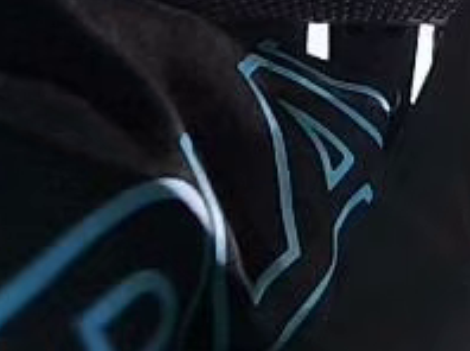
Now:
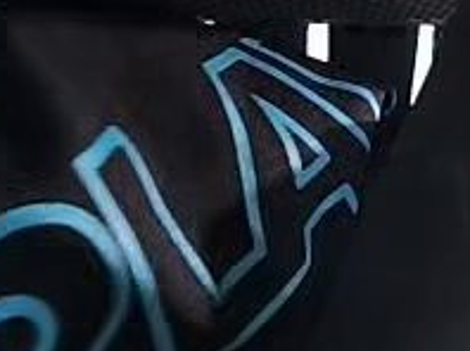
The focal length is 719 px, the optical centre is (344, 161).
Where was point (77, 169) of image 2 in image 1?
moved
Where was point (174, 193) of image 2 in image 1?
moved
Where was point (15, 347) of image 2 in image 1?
on the gripper
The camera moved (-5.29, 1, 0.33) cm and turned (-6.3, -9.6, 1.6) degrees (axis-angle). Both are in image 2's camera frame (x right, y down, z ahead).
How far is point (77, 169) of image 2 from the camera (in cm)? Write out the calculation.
Match in image 1: it moved, so can't triangulate
Depth by eye ≈ 7.4 cm
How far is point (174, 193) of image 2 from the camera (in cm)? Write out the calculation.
Match in image 1: it moved, so can't triangulate
Depth by eye ≈ 7.9 cm
